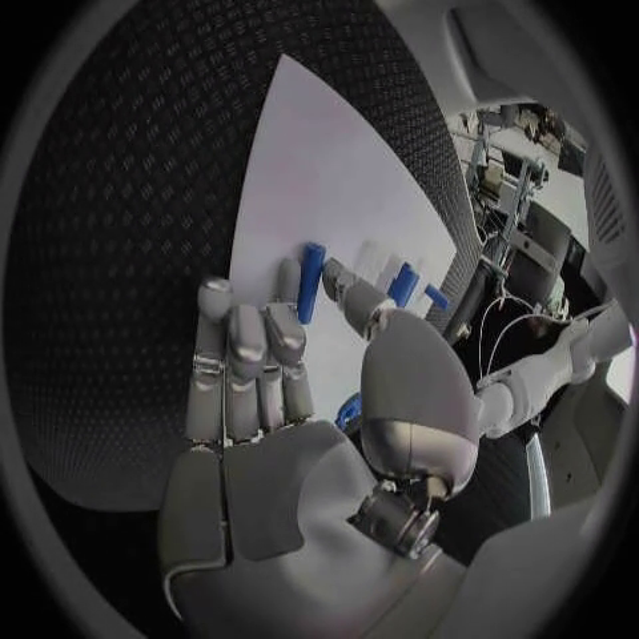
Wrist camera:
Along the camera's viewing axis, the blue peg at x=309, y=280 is 0.132m out.
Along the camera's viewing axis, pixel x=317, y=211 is 0.116m out.
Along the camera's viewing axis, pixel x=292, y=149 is 0.087m out.
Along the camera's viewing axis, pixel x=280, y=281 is 0.126m out.
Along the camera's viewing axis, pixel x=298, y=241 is 0.120m out.
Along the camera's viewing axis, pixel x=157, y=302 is 0.086m out.
